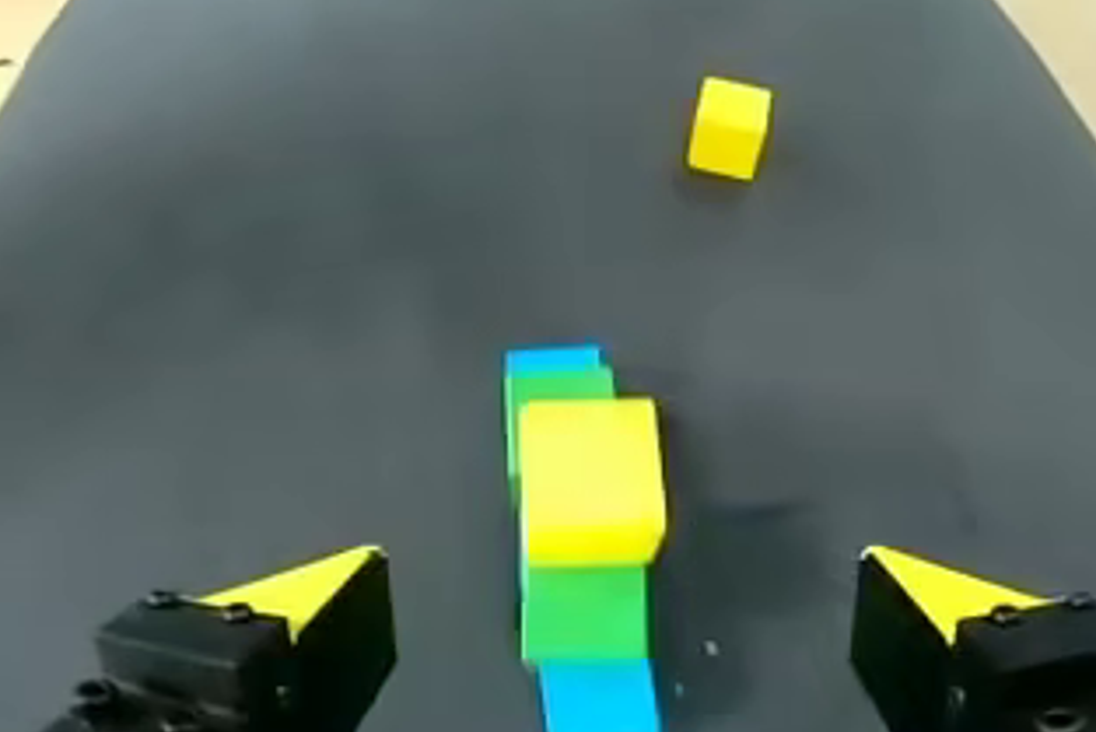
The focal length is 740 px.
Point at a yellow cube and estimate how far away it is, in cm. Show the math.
Pixel: (593, 471)
Endpoints: (523, 483), (663, 483)
Size in the image = 663 - 523 = 140 px
Physical size ~ 3.0 cm
Distance from the camera = focal length * physical size / size in the image = 740 * 3.0 / 140 = 15.9 cm
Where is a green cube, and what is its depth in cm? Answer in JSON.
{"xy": [583, 611], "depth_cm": 16.4}
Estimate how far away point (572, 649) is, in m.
0.16
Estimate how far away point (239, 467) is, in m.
0.23
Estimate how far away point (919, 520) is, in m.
0.25
